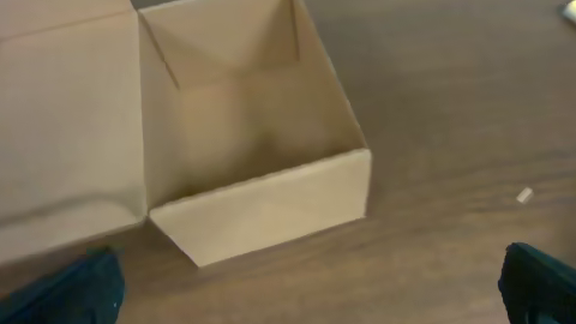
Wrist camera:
The estimated depth of the box @ column 118, row 108 from the camera is 26.6 cm.
The arm's lateral step to align the jaws with the box @ column 118, row 108 is 13.6 cm left.
